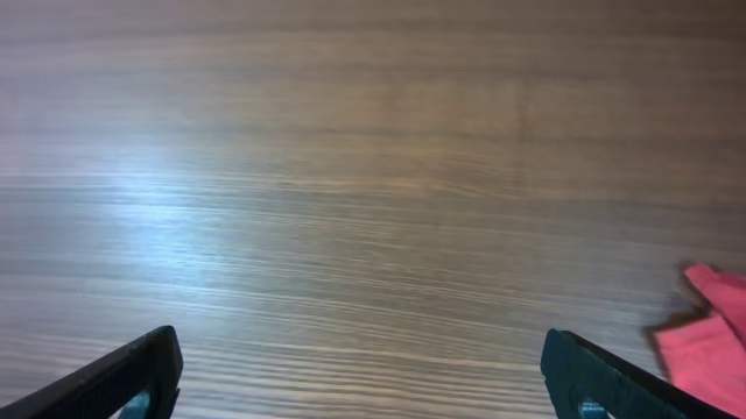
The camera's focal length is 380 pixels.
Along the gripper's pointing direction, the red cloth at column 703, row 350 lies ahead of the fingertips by 11.5 cm.
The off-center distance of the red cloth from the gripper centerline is 21.8 cm right.
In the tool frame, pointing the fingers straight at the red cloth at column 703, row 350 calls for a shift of 21.8 cm right and 11.6 cm down.
